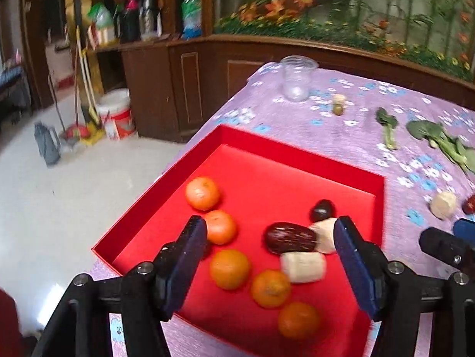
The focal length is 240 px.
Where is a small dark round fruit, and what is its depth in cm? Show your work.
Location: (324, 209)
Endpoints: (309, 213), (334, 206)
Apparent size = √((334 - 309)² + (213 - 206)²) = 26 px
Physical size ≈ 2.8 cm
Distance from the camera = focal length × physical size / apparent size = 240 × 2.8 / 26 = 25.8 cm
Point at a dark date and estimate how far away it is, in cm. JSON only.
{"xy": [281, 237], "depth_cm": 19.9}
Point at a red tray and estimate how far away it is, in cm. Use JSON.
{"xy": [268, 181], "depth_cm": 29.3}
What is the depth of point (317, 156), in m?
0.294
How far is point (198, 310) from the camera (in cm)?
16.2
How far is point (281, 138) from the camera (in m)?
0.388
